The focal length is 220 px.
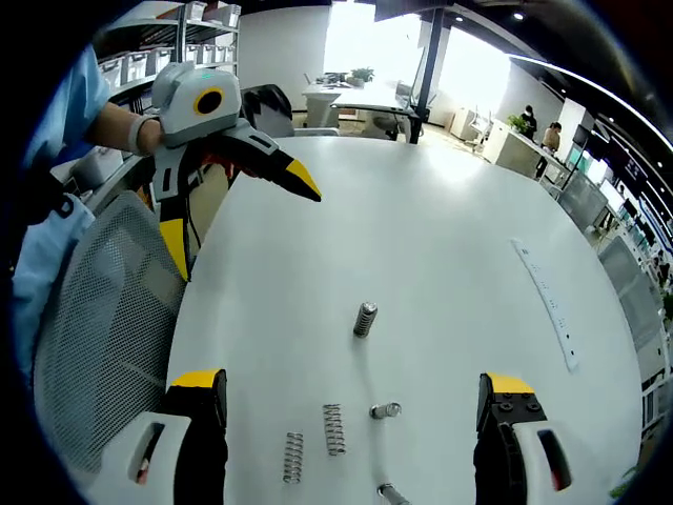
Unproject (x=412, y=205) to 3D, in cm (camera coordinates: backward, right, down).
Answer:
(-39.1, 12.3, -11.8)

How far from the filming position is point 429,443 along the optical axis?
0.520ft

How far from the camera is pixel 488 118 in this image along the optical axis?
8.835 feet

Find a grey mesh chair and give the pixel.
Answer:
(106,317)

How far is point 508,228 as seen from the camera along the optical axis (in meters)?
0.394

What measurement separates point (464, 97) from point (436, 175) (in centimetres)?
452.5

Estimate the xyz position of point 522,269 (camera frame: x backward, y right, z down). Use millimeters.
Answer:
(-319, 323, 1)

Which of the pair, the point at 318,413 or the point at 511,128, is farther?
the point at 511,128

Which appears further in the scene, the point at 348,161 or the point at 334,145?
the point at 334,145

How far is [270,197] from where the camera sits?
370 millimetres

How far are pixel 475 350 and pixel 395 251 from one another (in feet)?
0.567

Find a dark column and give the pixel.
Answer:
(430, 63)

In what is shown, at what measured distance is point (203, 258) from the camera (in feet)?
0.892

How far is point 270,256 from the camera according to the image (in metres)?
0.286

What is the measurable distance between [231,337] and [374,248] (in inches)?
8.53

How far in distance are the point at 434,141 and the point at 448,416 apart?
3.856 m

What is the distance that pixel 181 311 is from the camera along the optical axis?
0.218 metres

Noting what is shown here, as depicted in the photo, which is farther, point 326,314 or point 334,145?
point 334,145

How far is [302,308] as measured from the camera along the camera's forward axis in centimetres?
24.3
